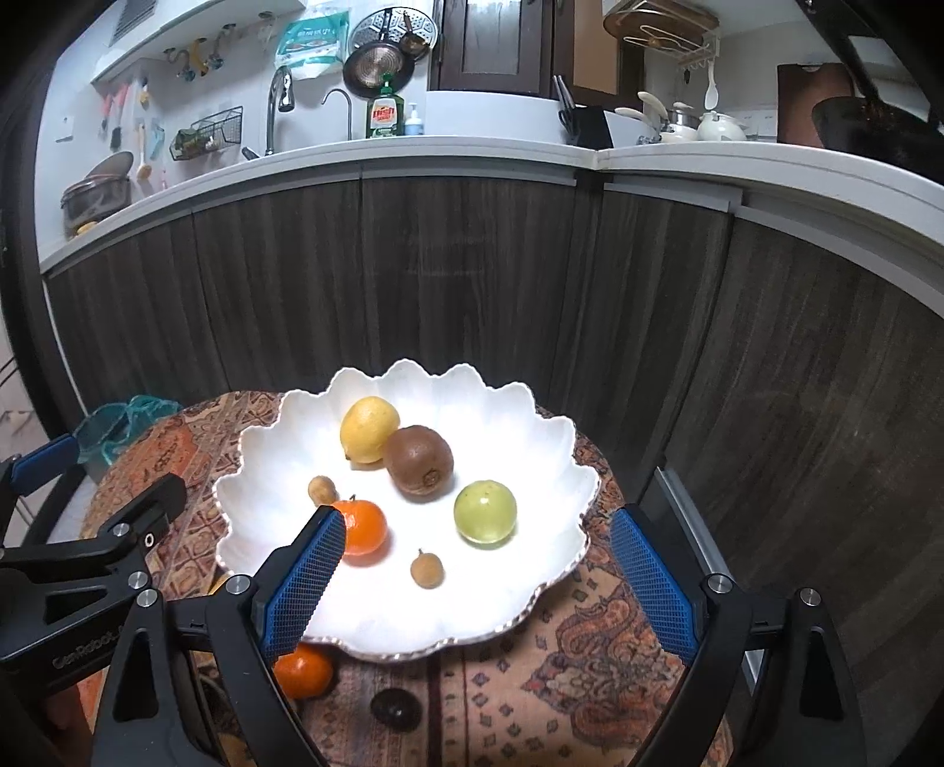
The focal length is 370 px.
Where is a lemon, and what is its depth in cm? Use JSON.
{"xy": [371, 419], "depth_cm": 30.7}
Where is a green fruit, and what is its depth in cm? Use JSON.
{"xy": [487, 507], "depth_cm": 24.9}
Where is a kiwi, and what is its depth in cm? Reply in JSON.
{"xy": [418, 456], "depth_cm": 27.9}
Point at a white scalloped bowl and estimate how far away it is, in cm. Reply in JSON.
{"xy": [371, 610], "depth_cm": 21.1}
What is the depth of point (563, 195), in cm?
58.4
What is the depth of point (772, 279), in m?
0.227
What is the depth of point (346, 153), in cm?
49.5
